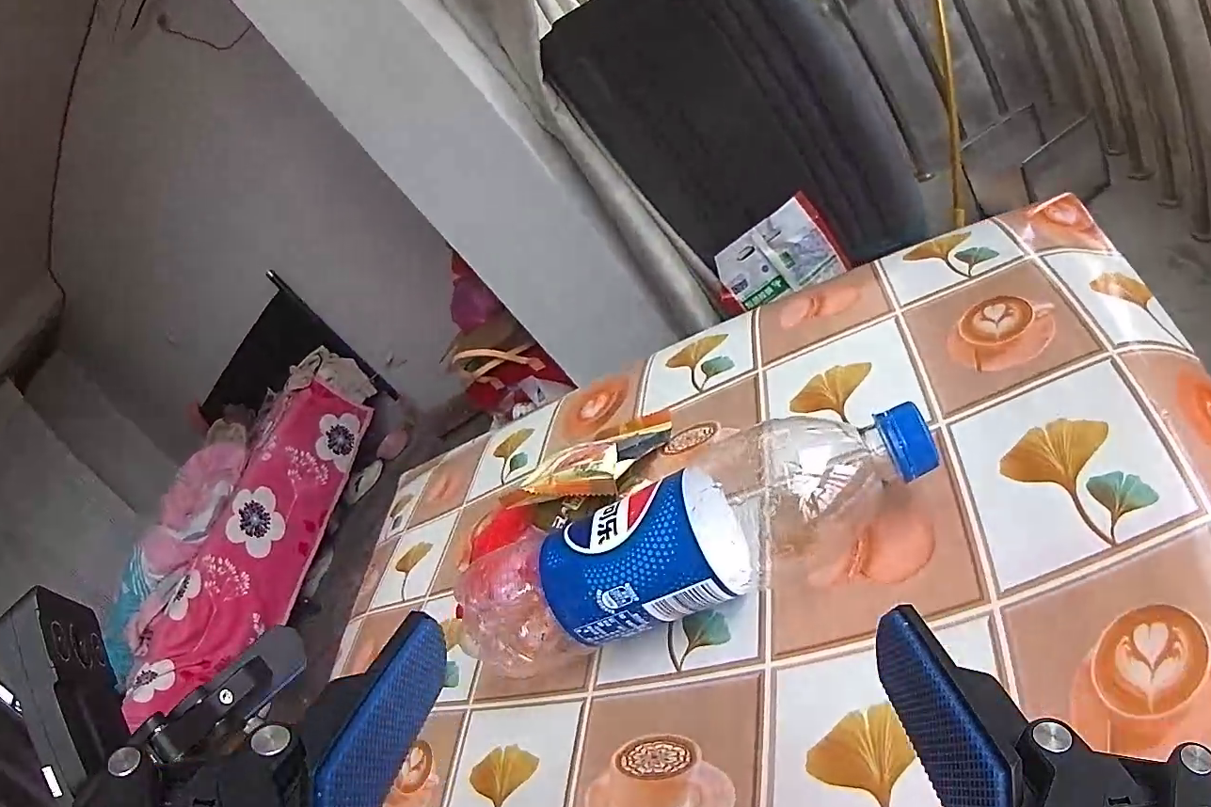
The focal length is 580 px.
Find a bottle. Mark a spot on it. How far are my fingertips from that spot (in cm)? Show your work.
Where the fingertips would meet: pixel (670, 624), depth ≈ 12.9 cm
Bottle: pixel (788, 489), depth ≈ 21.0 cm
Forward = object depth - fingertip depth = 21.0 - 12.9 = 8.1 cm
Right of the fingertips ≈ 4.5 cm
Down from the fingertips ≈ -2.8 cm
Total distance = √(forward² + right² + down²) = √(8.1² + 4.5² + (-2.8)²) = 9.7 cm
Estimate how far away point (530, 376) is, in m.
1.34
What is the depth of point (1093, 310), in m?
0.23
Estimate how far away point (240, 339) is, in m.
2.20
